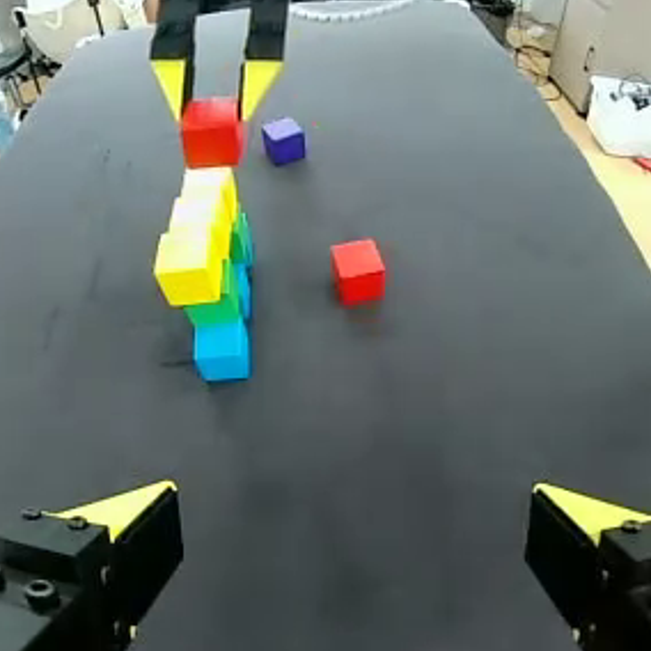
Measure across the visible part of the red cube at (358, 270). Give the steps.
Real size ≈ 4.3 cm
Edge pixels: (354, 240), (364, 302)
Size in the image = √((364 − 354)² + (302 − 240)²) = 63 px
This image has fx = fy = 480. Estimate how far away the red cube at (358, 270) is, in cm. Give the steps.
Depth = focal length × real size / size in the image = 480 × 4.3 / 63 = 32.8 cm
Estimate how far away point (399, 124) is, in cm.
47.1
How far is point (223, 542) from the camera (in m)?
0.25
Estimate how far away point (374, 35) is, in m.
0.61
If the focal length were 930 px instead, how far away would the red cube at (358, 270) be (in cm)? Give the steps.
Depth = focal length × real size / size in the image = 930 × 4.3 / 63 = 63.5 cm
